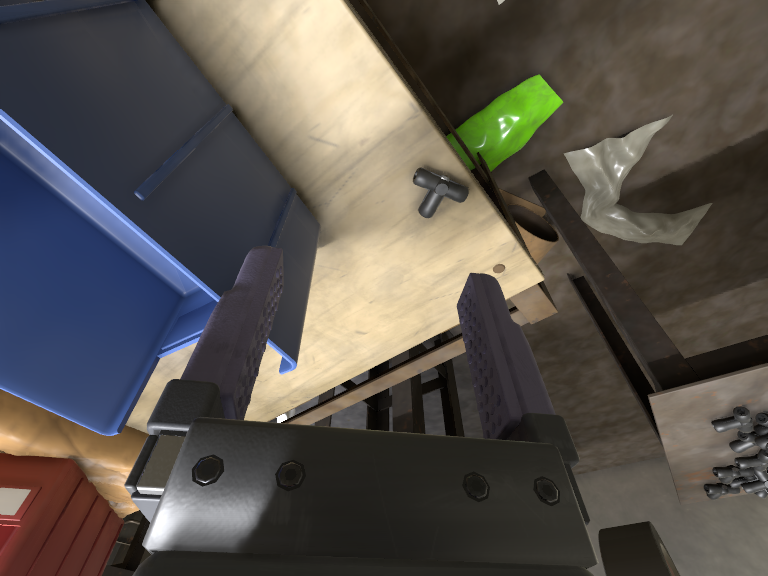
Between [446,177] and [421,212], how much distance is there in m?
0.028

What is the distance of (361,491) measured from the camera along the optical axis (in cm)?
6.0

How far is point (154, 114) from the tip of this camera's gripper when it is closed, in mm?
121

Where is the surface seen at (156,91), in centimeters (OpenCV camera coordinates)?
(-10.1, -8.7, 16.4)

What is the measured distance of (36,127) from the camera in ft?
0.361

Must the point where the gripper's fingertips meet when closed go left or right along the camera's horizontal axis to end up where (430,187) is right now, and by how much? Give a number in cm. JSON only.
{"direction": "right", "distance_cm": 3.3}

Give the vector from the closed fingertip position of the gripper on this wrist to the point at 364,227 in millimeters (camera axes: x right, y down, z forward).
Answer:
(-11, -41, 143)

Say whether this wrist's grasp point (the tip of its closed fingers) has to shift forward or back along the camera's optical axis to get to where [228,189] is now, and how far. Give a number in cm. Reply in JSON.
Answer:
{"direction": "forward", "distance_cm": 5.4}

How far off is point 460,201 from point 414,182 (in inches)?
1.33

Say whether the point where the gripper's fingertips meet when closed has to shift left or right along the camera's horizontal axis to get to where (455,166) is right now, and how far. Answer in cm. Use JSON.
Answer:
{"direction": "right", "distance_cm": 5.0}

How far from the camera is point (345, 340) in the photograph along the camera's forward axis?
35.9 cm

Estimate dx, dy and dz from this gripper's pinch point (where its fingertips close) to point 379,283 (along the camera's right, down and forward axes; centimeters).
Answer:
(-0.1, 0.0, 18.0)

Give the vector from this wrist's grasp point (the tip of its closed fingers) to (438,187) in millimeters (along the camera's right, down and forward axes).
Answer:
(38, -62, 110)

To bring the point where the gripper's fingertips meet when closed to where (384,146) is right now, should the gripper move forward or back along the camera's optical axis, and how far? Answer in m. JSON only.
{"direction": "forward", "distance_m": 0.103}

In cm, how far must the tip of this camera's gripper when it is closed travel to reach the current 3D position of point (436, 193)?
13.2

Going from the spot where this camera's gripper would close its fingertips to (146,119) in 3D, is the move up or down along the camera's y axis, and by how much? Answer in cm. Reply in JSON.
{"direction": "up", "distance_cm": 6.6}

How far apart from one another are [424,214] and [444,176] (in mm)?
28

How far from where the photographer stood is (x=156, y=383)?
0.410 meters

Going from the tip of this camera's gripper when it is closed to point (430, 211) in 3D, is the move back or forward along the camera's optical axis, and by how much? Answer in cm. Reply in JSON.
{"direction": "forward", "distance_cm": 12.1}

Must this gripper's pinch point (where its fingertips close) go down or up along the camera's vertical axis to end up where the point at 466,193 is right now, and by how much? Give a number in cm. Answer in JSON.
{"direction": "up", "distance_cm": 5.9}
